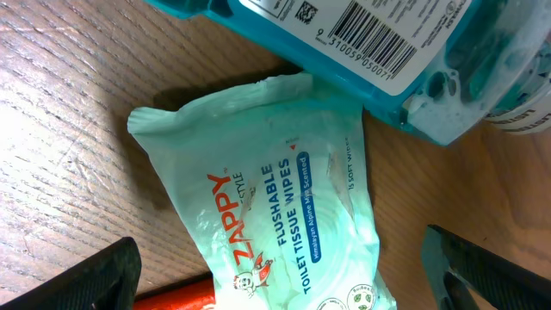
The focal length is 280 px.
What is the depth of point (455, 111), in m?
0.090
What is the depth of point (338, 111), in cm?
9.9
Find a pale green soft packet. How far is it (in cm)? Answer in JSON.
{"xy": [256, 156], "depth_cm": 8.9}
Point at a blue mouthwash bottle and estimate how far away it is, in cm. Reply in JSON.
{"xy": [431, 57], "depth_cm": 7.9}
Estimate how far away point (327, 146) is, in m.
0.096
